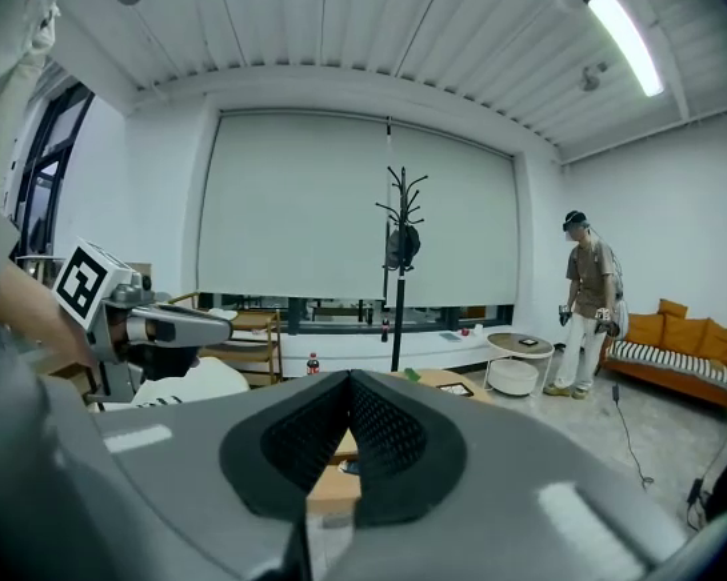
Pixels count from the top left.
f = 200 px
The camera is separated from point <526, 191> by 75 in.
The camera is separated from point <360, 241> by 68 in.
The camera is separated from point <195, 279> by 58 in.
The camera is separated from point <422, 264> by 74 in.
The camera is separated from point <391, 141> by 65 in.
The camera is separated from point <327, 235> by 66 in.
